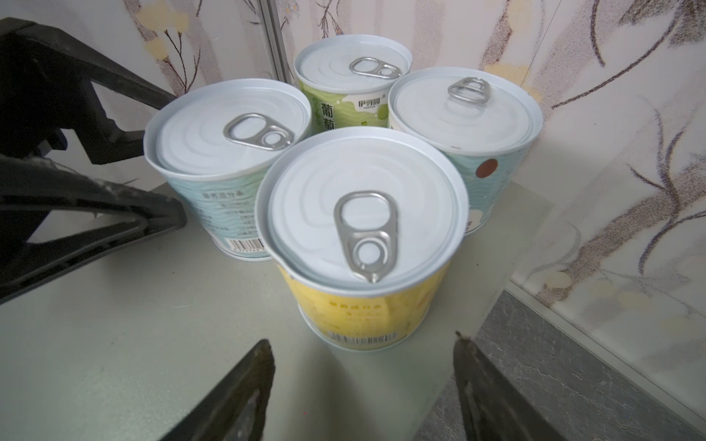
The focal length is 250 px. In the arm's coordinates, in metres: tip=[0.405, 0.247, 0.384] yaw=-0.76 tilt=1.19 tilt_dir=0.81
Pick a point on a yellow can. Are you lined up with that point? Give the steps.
Yellow can: pixel (363, 213)
Spot straight below the gripper: (359, 369)
Error right in the picture ≈ 0.001 m
Error up in the picture ≈ 0.034 m
Picture right, in the arm's axes = (cos(yaw), sin(yaw)) = (cos(-0.76), sin(-0.76)) = (0.725, -0.689)
Picture up, in the arm's axes = (-sin(yaw), cos(yaw)) = (0.689, 0.725)
Move = error right × picture right + error up × picture up = 0.001 × (0.725, -0.689) + 0.034 × (0.689, 0.725) = (0.024, 0.024) m
Goal = tip + move = (0.405, 0.247) + (0.024, 0.024) = (0.429, 0.271) m
Length of the move = √(0.024² + 0.024²) = 0.034 m
Lined up (within 0.02 m)? 0.034 ≥ 0.02, so no
